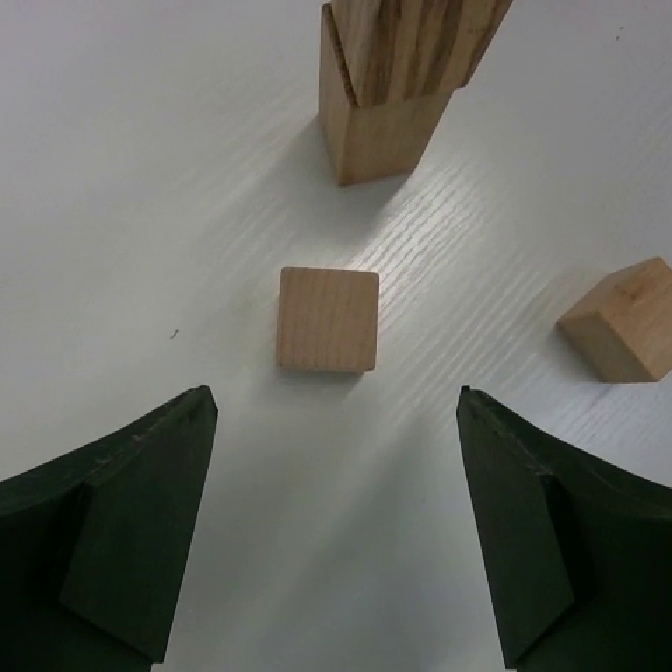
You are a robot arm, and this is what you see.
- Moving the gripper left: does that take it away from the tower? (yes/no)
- yes
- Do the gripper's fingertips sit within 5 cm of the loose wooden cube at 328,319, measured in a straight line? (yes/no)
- yes
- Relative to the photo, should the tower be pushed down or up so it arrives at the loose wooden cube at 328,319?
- down
